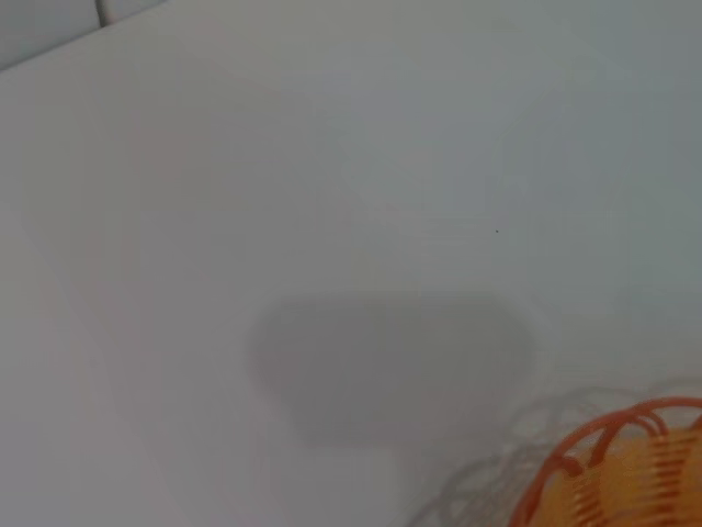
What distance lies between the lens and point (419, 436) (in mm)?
224

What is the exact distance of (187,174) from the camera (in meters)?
0.277

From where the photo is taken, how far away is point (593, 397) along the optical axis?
237 mm

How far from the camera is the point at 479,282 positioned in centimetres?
26.0

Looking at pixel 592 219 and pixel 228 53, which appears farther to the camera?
pixel 228 53

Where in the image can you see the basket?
(614, 445)

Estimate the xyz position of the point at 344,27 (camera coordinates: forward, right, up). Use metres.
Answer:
(0.336, 0.001, 0.119)

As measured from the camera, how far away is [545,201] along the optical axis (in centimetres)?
28.5

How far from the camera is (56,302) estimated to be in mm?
240

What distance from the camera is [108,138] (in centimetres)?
28.3

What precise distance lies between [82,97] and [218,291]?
0.117 m

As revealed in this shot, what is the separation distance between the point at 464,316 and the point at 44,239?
0.526 feet

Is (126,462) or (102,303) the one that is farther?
(102,303)

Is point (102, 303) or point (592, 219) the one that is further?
point (592, 219)

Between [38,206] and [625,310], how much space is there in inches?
9.04

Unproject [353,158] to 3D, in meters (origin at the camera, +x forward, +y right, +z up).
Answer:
(0.289, 0.004, 0.047)

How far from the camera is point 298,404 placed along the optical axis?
22.6 centimetres

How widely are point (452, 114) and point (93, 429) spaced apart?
0.202 m
